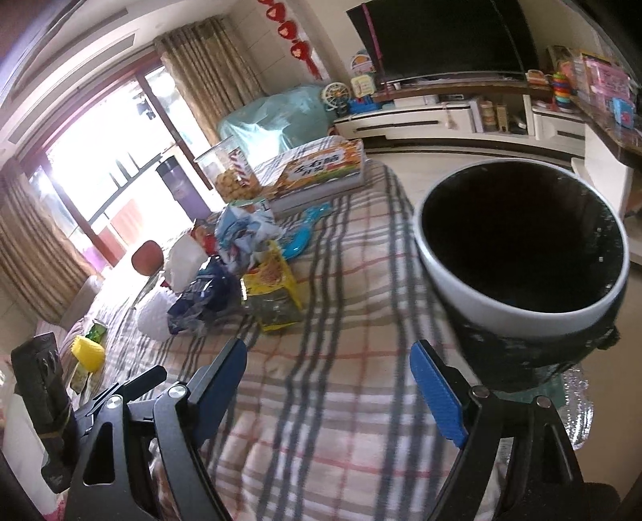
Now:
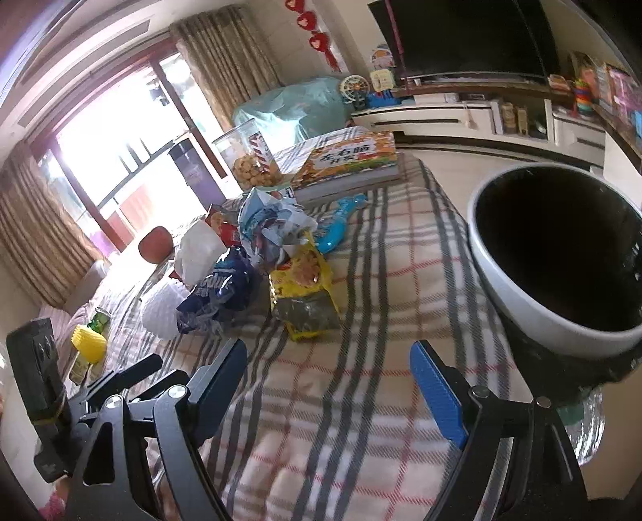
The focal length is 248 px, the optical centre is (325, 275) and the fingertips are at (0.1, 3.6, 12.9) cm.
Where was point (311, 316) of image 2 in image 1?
[280, 313]
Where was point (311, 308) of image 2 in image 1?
[280, 306]
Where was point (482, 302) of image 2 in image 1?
[422, 291]
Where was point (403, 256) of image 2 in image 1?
[356, 256]
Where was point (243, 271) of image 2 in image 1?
[222, 277]
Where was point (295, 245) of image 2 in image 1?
[263, 252]
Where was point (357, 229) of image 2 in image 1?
[321, 234]
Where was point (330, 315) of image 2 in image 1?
[295, 310]
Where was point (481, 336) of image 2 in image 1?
[418, 321]
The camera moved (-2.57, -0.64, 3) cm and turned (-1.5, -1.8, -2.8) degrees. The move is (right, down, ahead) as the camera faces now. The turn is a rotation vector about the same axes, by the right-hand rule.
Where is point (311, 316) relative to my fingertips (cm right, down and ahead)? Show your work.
Same point in image 1: (280, 313)
Lens distortion: too large to triangulate
Estimated depth ≈ 17.3 cm
Right of the camera = (x − centre x) × depth / focal length = (311 − 325) × 17.3 / 248 = -1.0 cm
Down from the camera = (y − centre y) × depth / focal length = (316 − 275) × 17.3 / 248 = 2.9 cm
From the fingertips = (right, down, depth) − fingertips = (-1.0, 2.9, 17.3) − (0.1, 3.6, 12.9) = (-1.1, -0.7, 4.4) cm
Between the fingers? no
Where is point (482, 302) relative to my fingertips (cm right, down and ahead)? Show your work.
Same point in image 1: (422, 291)
Lens distortion: too large to triangulate
Estimated depth ≈ 13.0 cm
Right of the camera ≈ 9.7 cm
Down from the camera ≈ 1.7 cm
From the fingertips = (right, down, depth) − fingertips = (9.7, 1.7, 13.0) − (0.1, 3.6, 12.9) = (9.6, -1.9, 0.1) cm
Between the fingers? no
